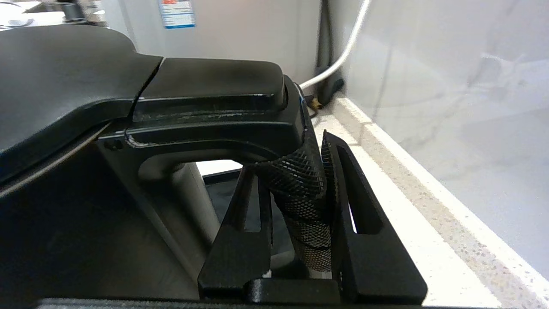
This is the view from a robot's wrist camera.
- Which of these two is further from the camera: point (468, 122), point (270, 55)? Reply in plain English.
- From the camera's viewpoint, the farther of point (468, 122) and point (270, 55) is point (270, 55).
- Point (526, 64) vs point (199, 67), which is nearer the lens? Reply in plain English.
- The nearer to the camera, of point (526, 64) and point (199, 67), is point (199, 67).
- Would you say point (200, 144) is behind point (389, 130), depth-wise, from the camera's view? Return a boolean.
- False
- How far would I have to move to get from point (526, 64) to point (200, 144) in a straight line? Give it in millimetres. Reply in plain English.
- The vector from point (526, 64) to point (200, 144) has a length of 285 millimeters.
- Give me the depth of point (264, 82). Give it in millimetres. Reply in plain English.
- The scene depth at point (264, 82) is 88 millimeters.
